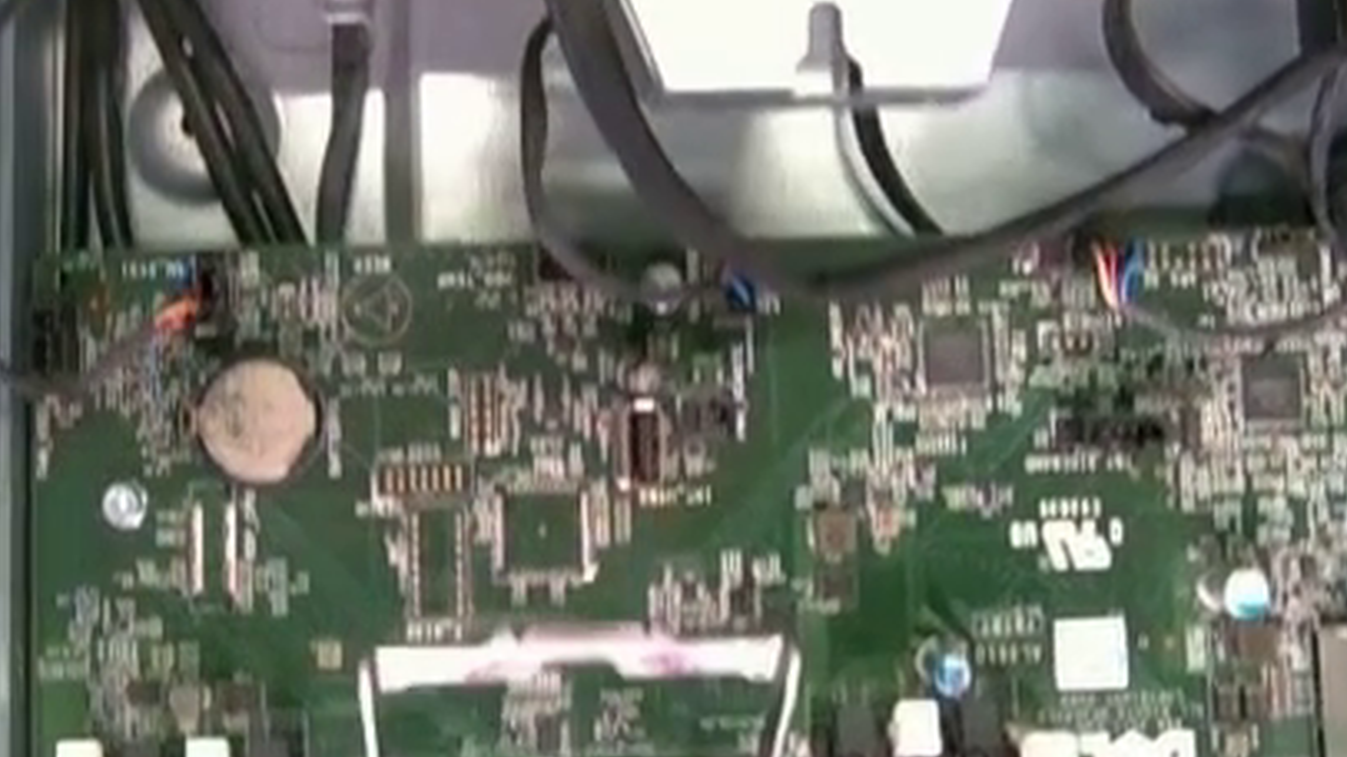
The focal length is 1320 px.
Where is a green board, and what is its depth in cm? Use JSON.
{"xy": [695, 546], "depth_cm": 23.0}
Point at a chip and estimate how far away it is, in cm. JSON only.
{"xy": [953, 346], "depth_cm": 23.5}
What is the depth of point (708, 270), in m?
0.23
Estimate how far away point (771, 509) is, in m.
0.23
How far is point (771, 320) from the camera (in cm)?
23.4
